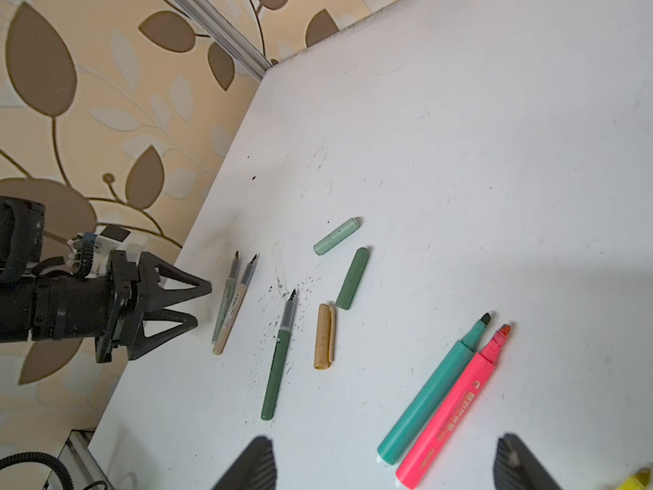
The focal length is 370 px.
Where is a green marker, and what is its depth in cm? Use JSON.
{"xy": [431, 395], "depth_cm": 26.0}
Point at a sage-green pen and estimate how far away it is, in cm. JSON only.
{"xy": [232, 279], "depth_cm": 49.6}
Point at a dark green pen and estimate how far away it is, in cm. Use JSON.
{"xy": [291, 303], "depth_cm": 40.2}
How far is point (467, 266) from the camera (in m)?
0.296
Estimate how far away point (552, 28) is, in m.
0.349
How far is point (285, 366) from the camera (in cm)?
37.1
